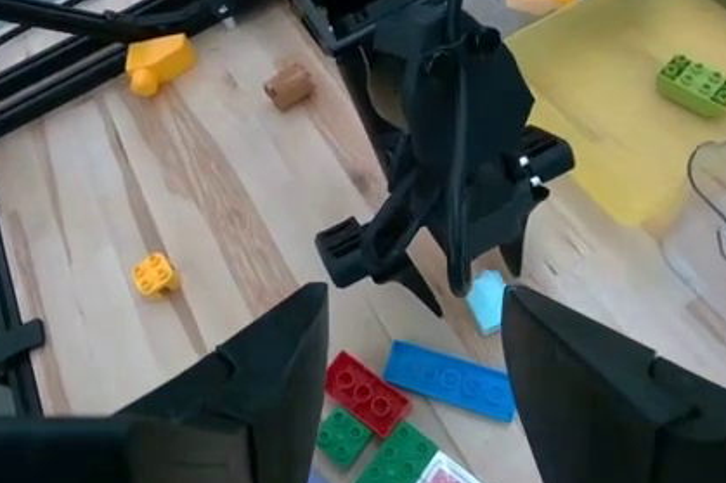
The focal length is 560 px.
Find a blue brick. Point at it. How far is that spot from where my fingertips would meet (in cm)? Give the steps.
Where the fingertips would meet: at (419, 305), depth ≈ 10.9 cm
Blue brick: at (451, 379), depth ≈ 40.9 cm
Ahead = object depth − fingertip depth = 40.9 − 10.9 = 30.0 cm
Right of the fingertips ≈ 5.3 cm
Down from the fingertips ≈ 10.6 cm
Straight-line distance = √(ahead² + right² + down²) = √(30.0² + 5.3² + 10.6²) = 32.3 cm
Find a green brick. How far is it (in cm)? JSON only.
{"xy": [404, 456], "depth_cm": 38.3}
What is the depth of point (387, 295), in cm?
46.0
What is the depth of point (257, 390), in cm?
6.4
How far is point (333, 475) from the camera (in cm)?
40.0
